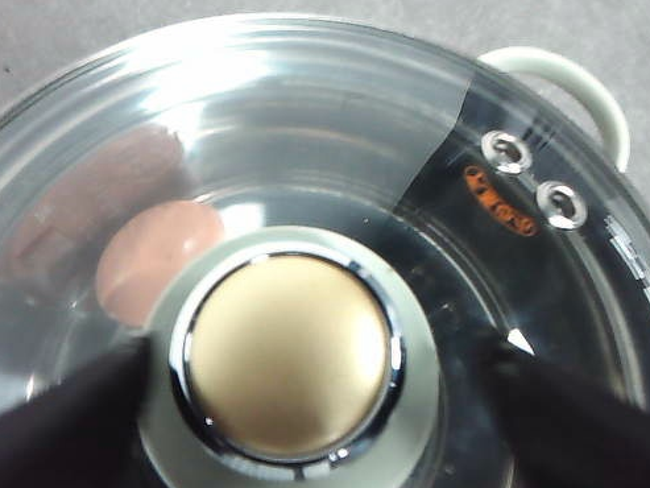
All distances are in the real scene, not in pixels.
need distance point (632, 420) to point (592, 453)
0.8 centimetres
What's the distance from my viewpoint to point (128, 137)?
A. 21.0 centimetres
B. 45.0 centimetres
A. 21.0 centimetres
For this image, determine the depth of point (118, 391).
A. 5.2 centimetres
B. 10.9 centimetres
B. 10.9 centimetres
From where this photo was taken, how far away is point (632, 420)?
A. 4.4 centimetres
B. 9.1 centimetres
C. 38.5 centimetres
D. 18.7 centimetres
B. 9.1 centimetres
